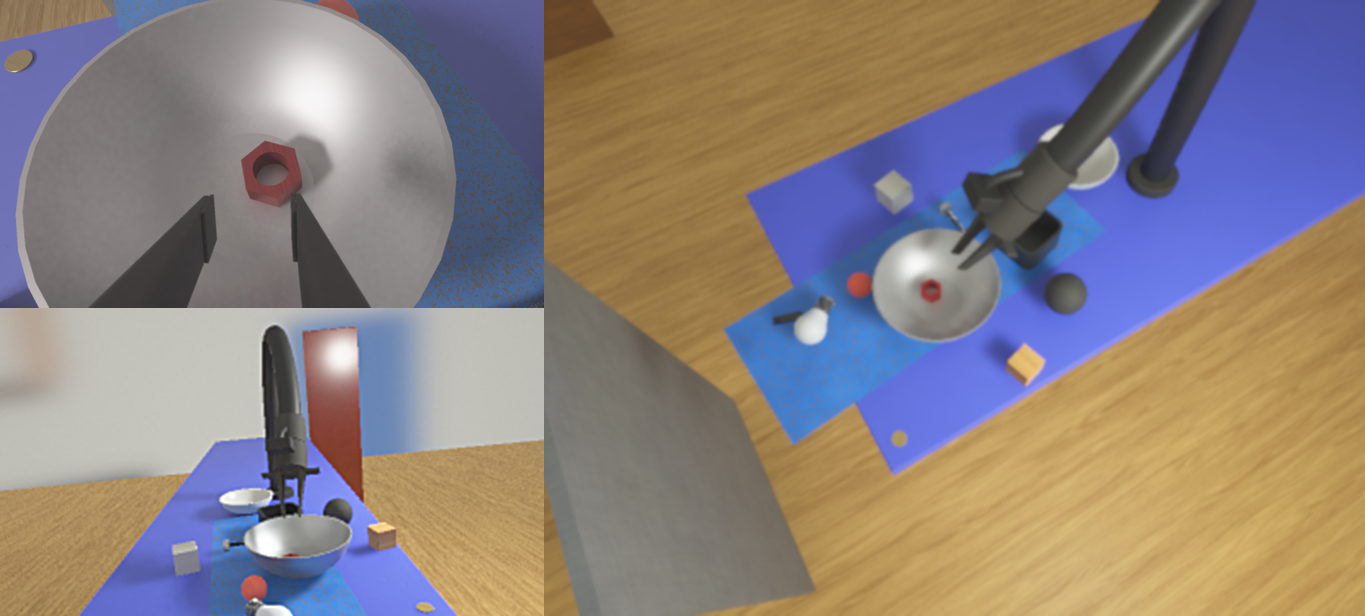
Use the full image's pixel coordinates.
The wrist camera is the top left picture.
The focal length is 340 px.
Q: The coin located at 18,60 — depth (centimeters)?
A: 27.6 centimeters
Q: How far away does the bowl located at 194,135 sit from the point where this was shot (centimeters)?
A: 22.4 centimeters
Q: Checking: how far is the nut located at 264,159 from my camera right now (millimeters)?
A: 205 millimeters
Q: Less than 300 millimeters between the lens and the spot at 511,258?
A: yes
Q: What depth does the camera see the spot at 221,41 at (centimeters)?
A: 21.0 centimeters
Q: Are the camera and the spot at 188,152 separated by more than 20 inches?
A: no
